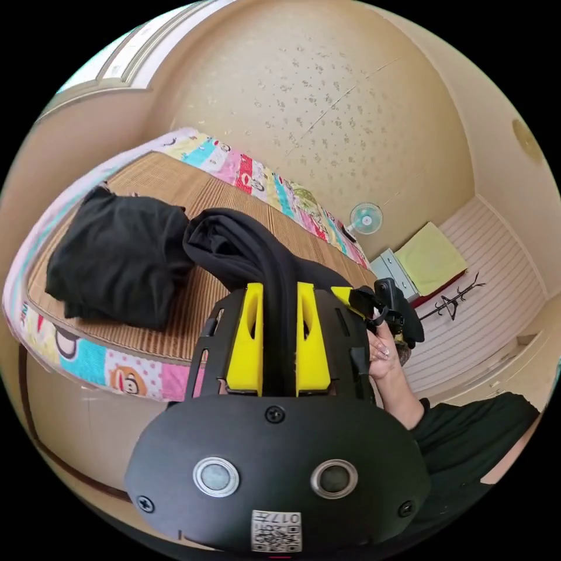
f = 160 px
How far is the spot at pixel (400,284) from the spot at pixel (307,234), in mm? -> 2022
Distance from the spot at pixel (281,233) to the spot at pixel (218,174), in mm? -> 540
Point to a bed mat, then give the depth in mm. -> (198,304), 398 millimeters
